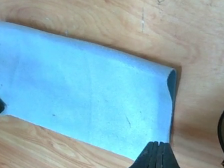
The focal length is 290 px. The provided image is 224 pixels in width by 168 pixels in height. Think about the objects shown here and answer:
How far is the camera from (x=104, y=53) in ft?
0.516

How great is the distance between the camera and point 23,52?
196mm

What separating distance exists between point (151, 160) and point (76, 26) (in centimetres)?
9.5

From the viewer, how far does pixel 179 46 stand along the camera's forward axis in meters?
0.132

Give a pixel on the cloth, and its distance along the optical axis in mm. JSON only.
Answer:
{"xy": [77, 100], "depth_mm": 181}

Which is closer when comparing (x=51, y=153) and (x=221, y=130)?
(x=221, y=130)

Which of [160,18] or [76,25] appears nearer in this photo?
[160,18]

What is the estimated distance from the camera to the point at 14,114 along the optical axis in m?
0.216

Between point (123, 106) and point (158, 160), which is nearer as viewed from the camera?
point (158, 160)

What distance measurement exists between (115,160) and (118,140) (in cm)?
2.9

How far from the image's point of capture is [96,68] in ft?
0.538

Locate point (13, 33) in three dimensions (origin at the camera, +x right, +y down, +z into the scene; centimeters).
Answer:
(-6.0, -3.1, 19.9)

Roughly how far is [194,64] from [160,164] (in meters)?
0.051

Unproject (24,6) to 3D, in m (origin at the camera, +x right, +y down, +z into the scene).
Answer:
(-0.053, -0.048, 0.201)

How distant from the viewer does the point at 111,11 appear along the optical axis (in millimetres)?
153

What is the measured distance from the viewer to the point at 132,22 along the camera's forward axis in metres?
0.146

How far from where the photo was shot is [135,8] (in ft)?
0.466

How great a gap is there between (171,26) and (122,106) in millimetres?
53
